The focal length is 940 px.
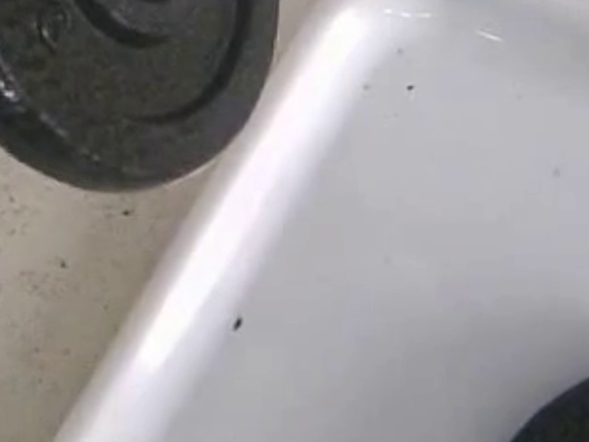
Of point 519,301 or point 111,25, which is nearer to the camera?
point 111,25

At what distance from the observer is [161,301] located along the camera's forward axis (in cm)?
22.2

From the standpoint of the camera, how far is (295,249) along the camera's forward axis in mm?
226

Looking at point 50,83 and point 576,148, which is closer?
point 50,83

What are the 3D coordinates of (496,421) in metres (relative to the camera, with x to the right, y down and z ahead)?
(0.043, 0.043, 0.208)

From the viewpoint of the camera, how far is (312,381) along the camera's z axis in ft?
0.710

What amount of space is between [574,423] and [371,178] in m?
0.071

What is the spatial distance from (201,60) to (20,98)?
39 millimetres

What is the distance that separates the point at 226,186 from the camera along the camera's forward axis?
22.9 centimetres

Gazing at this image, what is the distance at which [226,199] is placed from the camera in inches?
8.97

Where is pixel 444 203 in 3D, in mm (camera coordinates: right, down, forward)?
(35, -4, 224)

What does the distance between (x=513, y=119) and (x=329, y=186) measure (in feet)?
0.150

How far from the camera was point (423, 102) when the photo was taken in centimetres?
23.3

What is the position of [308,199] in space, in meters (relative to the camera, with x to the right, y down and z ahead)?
(0.003, -0.005, 0.229)

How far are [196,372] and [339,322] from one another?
0.116 ft

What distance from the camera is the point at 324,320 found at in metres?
0.220

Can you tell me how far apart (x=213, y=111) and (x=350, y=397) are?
8.4cm

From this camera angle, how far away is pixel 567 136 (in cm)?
22.4

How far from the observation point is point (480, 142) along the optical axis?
22.7cm

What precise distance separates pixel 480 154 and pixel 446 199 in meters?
0.014

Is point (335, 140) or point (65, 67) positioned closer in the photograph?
point (65, 67)
